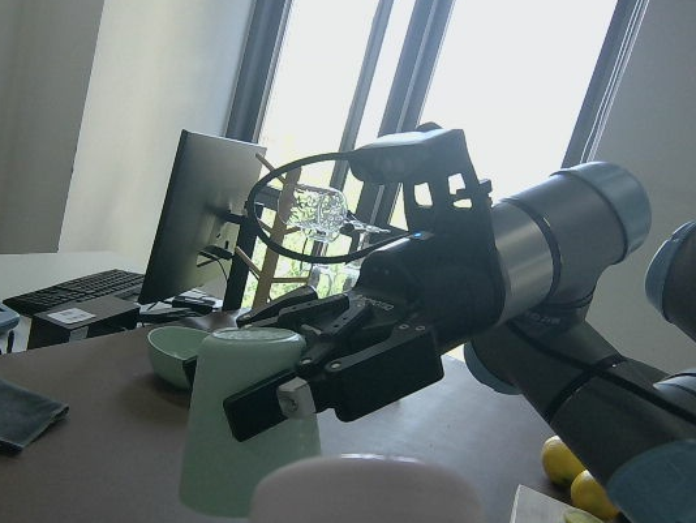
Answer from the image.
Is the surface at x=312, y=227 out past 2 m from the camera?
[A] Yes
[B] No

[B] No

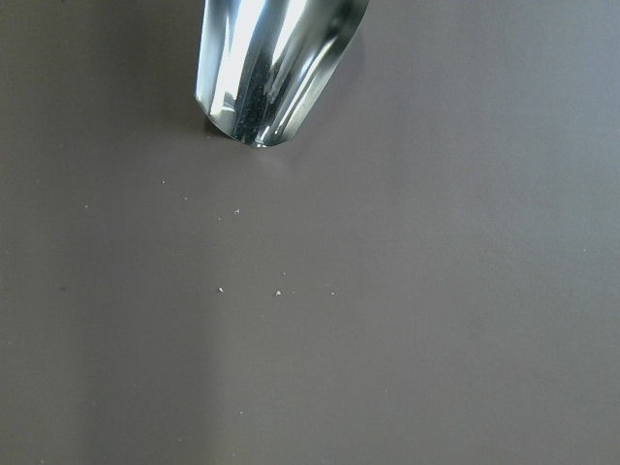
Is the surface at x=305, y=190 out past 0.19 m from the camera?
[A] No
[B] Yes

[B] Yes

